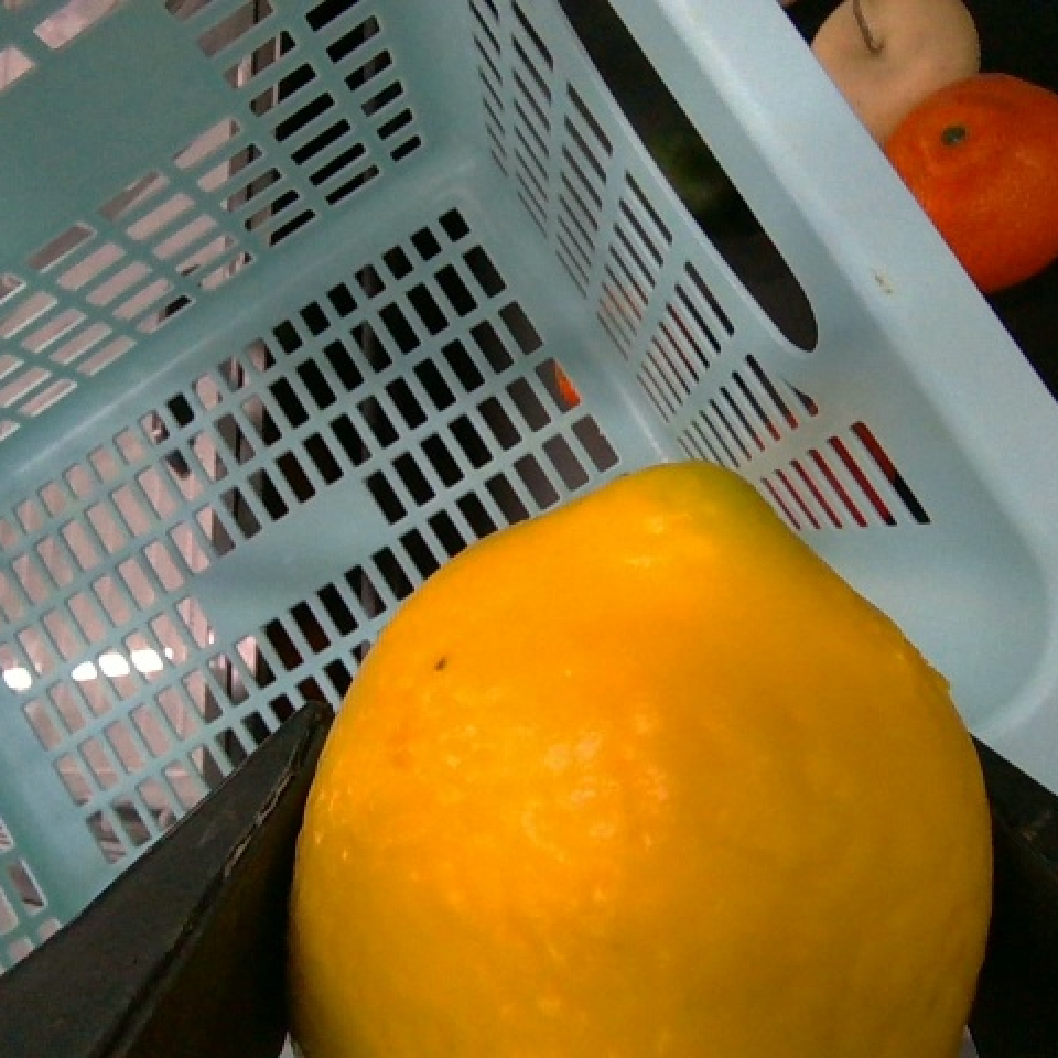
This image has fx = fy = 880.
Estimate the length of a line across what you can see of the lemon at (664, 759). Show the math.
Physical span ≈ 5.8 cm
Edge pixels: (320, 759), (977, 759)
Span in pixels = 977 − 320 = 657 px
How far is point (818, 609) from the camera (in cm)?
7.3
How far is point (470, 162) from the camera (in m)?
0.339
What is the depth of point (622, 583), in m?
0.072
